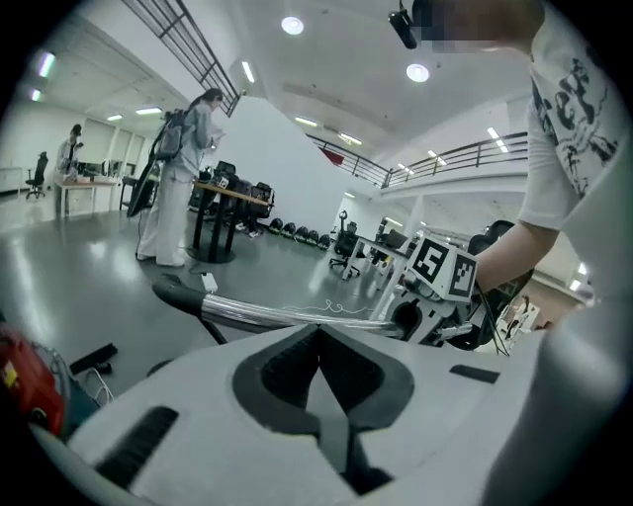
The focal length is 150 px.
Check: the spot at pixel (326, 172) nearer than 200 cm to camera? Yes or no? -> No.
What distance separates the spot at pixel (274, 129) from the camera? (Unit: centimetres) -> 339 cm.
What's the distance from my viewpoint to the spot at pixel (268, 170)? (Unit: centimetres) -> 366 cm.
